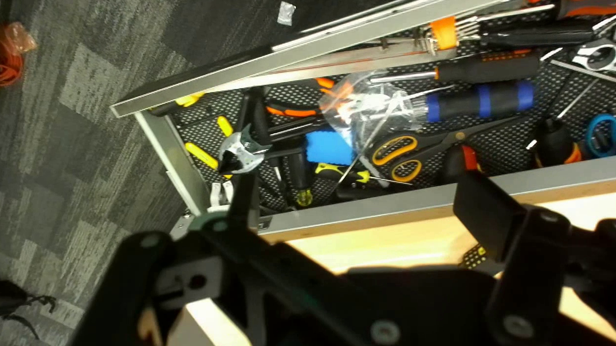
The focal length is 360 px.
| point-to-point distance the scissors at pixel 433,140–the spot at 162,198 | 165.9 cm |
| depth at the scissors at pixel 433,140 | 51.1 cm |
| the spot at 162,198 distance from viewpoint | 187.3 cm |
